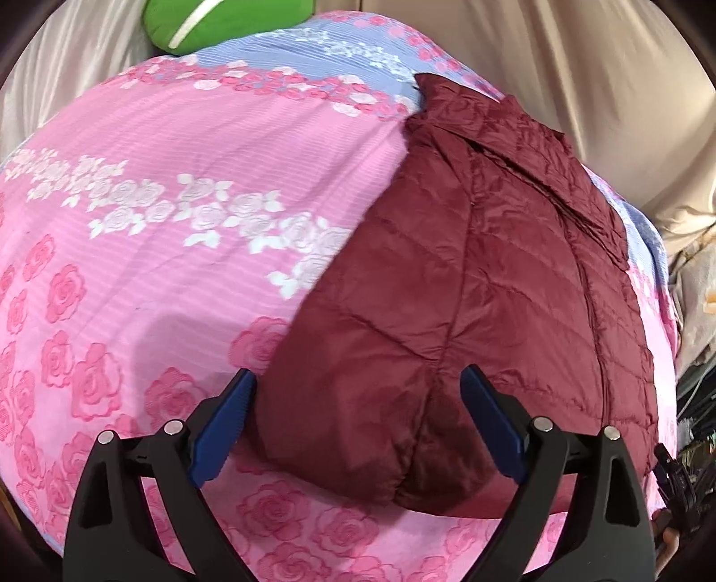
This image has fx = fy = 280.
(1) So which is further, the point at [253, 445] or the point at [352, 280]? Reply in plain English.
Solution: The point at [352, 280] is the farther one.
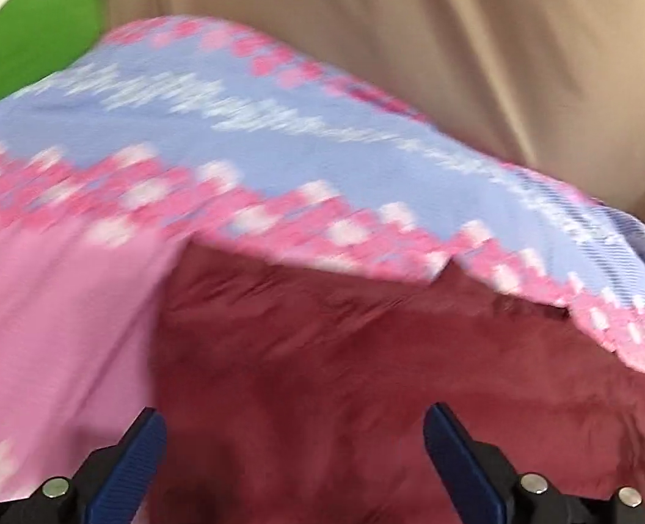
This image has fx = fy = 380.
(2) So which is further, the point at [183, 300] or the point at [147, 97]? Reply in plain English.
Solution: The point at [147, 97] is the farther one.
